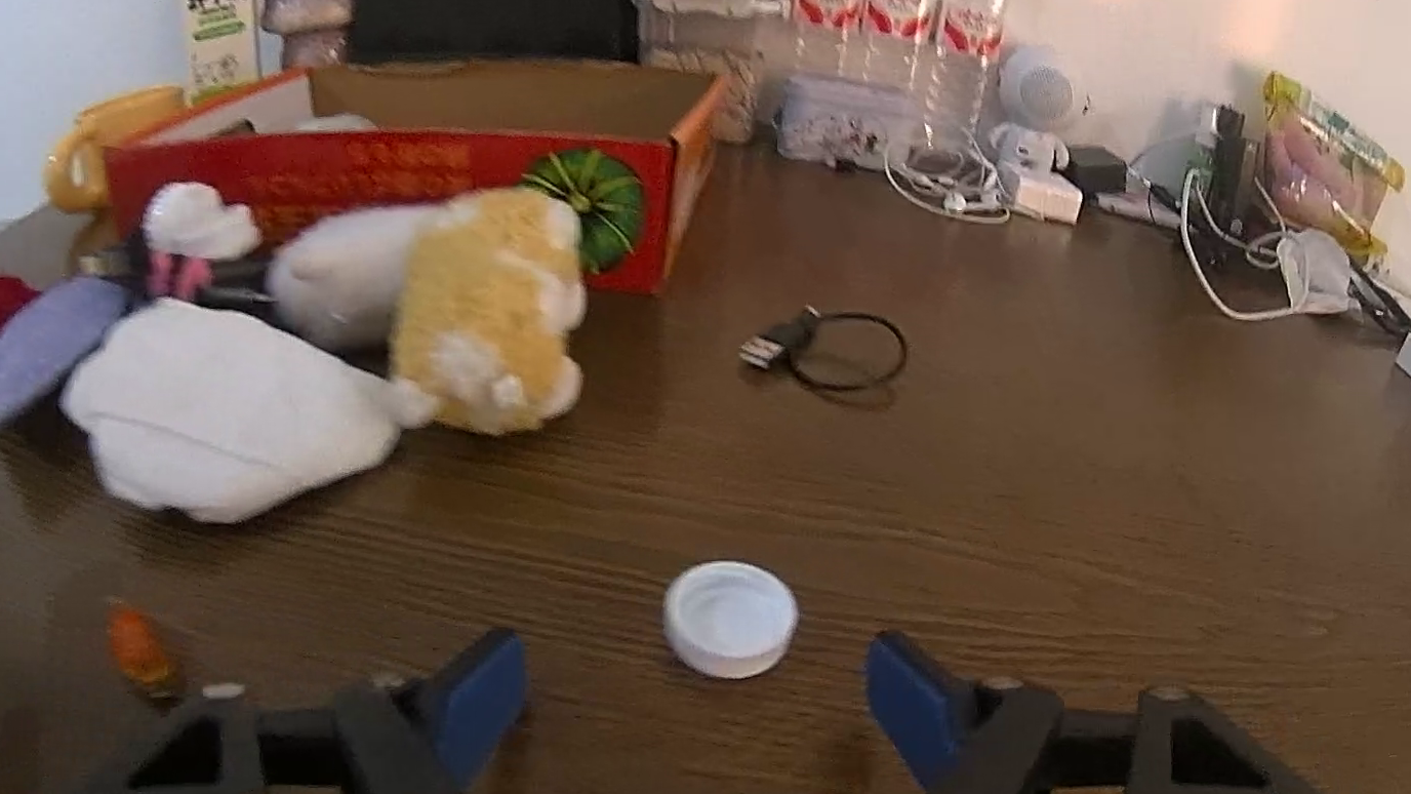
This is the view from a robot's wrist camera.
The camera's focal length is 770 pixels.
Which direction, left or right in the image, do you nudge the white bottle cap seen at <732, 619> to move it farther from the white-and-yellow plush toy?
right

If this photo were rotated 90 degrees clockwise, would the white bottle cap seen at <732, 619> be below or above the white-and-yellow plush toy?
below

I want a half-size crop that excludes the part of the purple cloth seen at <66, 322>. Which half do I discard, left or right?
left

Placing ten identical items end to end, which would make the longer row: ten of the white bottle cap seen at <732, 619> or the white-and-yellow plush toy?
the white-and-yellow plush toy

Photographed from the same distance, which would take up more pixels in the image, the white-and-yellow plush toy or the white bottle cap seen at <732, 619>?
the white-and-yellow plush toy

